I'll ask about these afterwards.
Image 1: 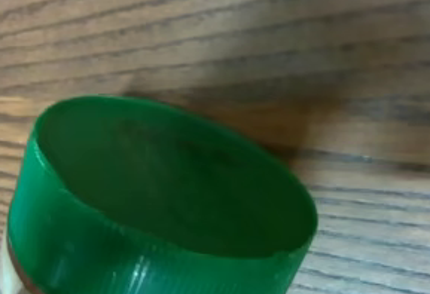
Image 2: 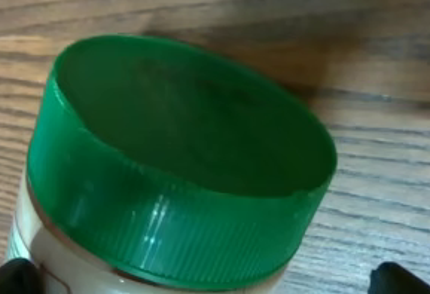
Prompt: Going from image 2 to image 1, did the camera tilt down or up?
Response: Up

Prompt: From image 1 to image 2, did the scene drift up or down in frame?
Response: Up

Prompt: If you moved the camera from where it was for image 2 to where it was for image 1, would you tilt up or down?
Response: Up

